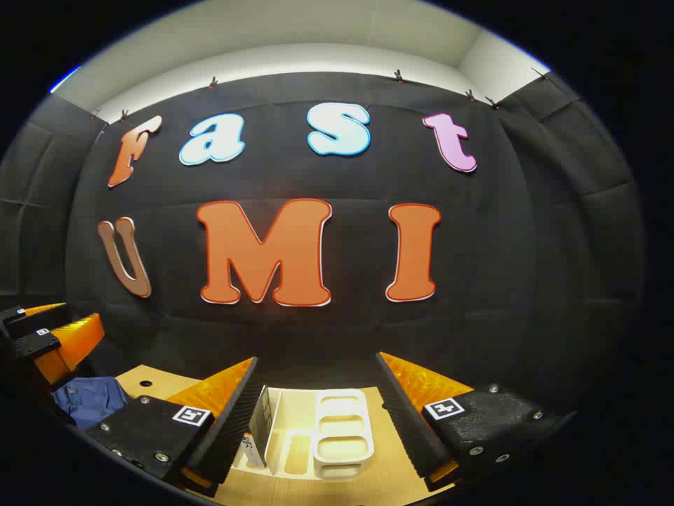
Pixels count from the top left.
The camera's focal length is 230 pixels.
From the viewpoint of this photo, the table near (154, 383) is 46.2 cm away.
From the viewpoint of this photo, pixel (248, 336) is 56.4 cm away.
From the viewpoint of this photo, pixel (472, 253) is 60.6 cm away.
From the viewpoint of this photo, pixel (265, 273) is 53.5 cm away.
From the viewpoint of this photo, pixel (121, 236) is 43.9 cm away.
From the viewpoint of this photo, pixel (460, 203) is 60.0 cm away.
